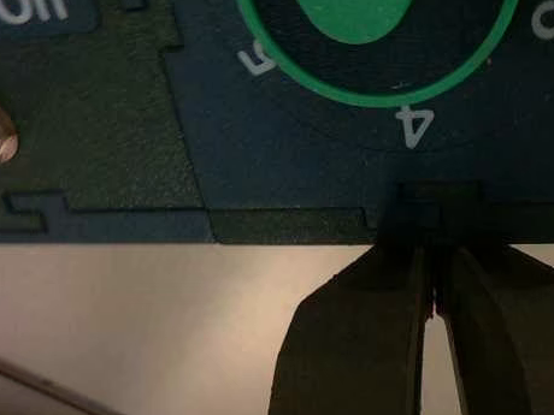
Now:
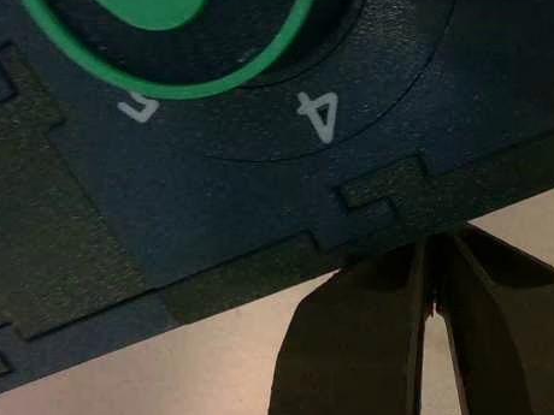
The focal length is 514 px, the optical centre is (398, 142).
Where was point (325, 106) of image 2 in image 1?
moved
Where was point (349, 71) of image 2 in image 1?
moved
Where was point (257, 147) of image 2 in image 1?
moved
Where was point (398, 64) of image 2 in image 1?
moved
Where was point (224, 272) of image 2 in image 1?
moved
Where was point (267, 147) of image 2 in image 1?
moved
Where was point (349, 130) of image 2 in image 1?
moved
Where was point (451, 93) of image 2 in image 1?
moved
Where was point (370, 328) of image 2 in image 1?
on the gripper
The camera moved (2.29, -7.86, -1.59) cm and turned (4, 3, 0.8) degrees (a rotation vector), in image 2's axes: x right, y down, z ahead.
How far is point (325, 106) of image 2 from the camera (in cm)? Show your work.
In image 1: it moved, so can't triangulate
Depth ≈ 9.2 cm
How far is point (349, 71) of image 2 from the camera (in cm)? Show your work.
In image 1: it moved, so can't triangulate
Depth ≈ 9.0 cm
